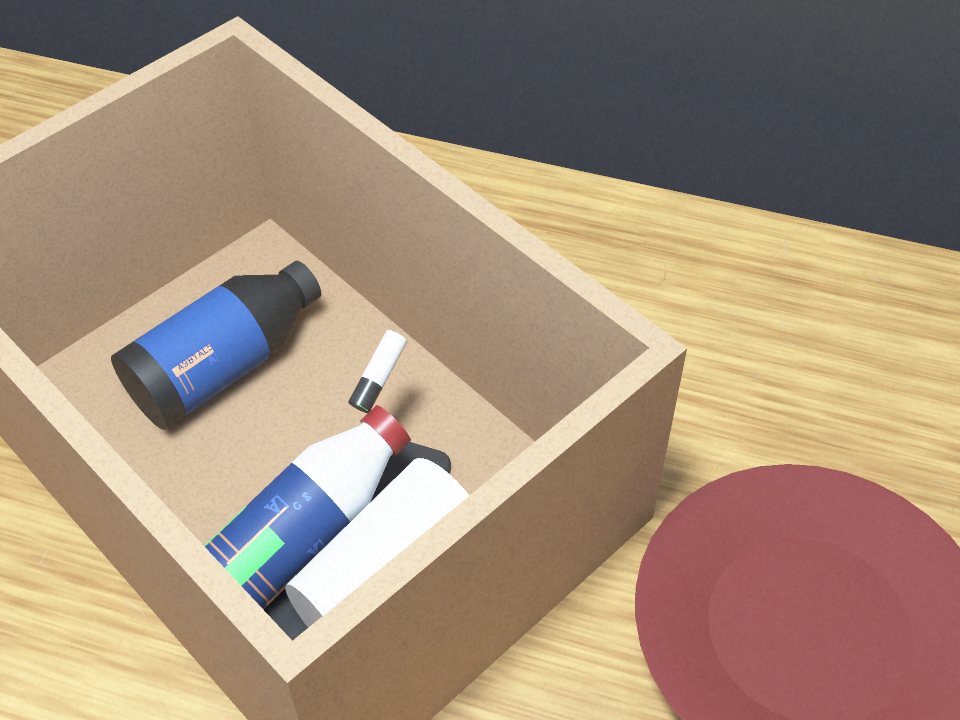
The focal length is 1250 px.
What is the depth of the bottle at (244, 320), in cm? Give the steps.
Actual size ≈ 14.3 cm
Edges: (131, 396), (313, 275)
Size in pixels = sqrt((313 - 131)^2 + (396 - 275)^2) = 219 px
Depth = focal length * actual size / size in pixels = 1250 * 14.3 / 219 = 81.6 cm
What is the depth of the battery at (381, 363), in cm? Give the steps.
Actual size ≈ 5.1 cm
Edges: (358, 408), (398, 333)
Size in pixels = sqrt((398 - 358)^2 + (408 - 333)^2) = 85 px
Depth = focal length * actual size / size in pixels = 1250 * 5.1 / 85 = 75.0 cm
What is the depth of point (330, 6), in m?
1.094
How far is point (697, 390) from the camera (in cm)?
83.2
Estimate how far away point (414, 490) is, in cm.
70.1
